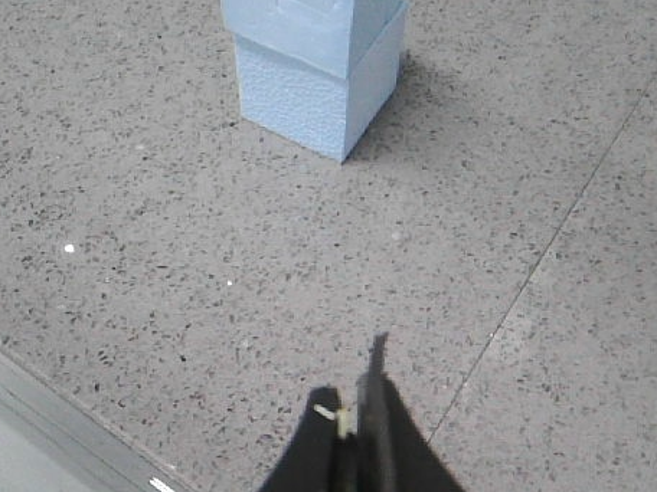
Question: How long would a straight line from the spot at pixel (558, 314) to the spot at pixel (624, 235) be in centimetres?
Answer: about 5.8cm

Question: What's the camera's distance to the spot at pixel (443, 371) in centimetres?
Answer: about 29.9cm

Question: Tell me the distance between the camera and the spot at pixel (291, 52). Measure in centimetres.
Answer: about 30.9cm

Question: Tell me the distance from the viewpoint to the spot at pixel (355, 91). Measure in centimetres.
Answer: about 32.0cm

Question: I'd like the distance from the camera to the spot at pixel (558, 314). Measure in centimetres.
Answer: about 31.6cm

